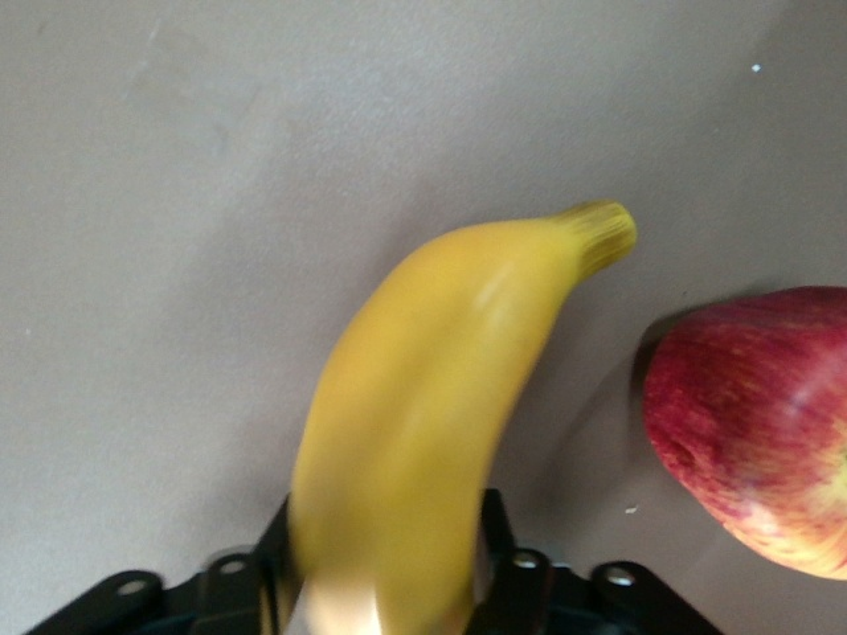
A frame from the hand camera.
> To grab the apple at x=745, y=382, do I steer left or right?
For the apple at x=745, y=382, it's right.
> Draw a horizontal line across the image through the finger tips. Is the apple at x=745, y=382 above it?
Yes.
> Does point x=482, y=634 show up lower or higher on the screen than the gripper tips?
In the 2D image, point x=482, y=634 appears lower than the gripper tips.
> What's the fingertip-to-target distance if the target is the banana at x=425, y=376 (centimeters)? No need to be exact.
7 cm from the fingertips.
